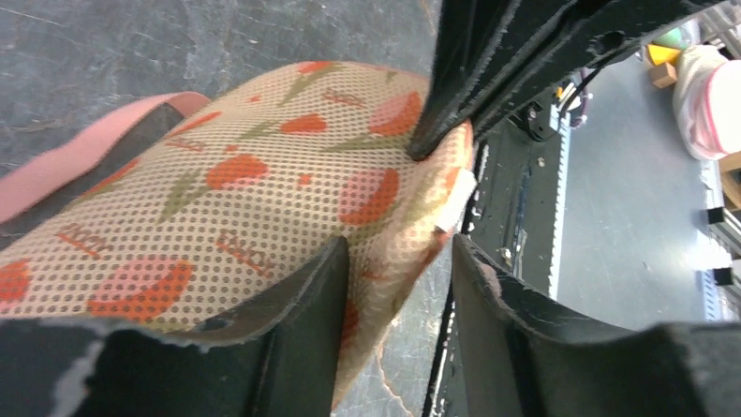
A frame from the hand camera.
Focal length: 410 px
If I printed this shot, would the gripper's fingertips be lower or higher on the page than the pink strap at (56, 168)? Lower
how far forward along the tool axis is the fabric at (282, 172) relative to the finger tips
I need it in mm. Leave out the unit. 31
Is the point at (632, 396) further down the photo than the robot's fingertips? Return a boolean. True
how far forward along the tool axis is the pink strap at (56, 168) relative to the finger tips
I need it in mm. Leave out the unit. 66
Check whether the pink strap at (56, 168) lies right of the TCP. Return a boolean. False
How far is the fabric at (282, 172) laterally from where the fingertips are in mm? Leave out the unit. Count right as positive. -47
